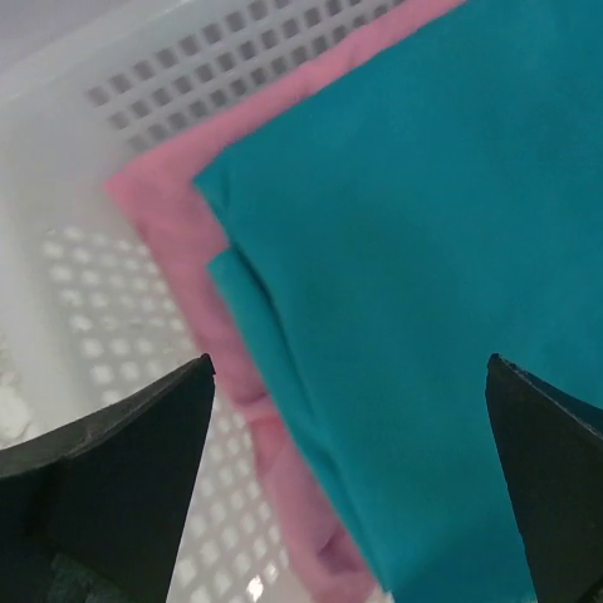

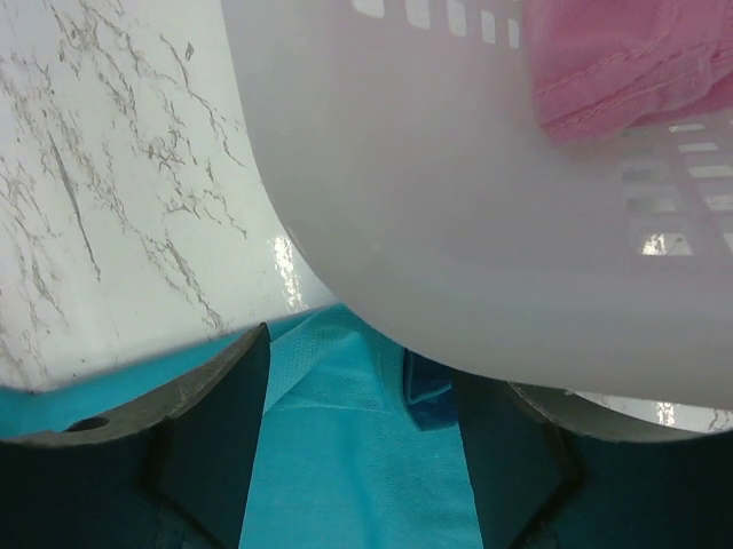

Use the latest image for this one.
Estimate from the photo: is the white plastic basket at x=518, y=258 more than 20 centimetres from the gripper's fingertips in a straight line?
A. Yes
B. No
B

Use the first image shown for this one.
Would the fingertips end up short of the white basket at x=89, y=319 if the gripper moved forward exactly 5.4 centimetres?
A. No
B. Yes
A

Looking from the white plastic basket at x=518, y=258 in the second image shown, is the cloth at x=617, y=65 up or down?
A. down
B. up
B

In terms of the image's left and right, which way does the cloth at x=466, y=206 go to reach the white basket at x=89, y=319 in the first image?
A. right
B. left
B

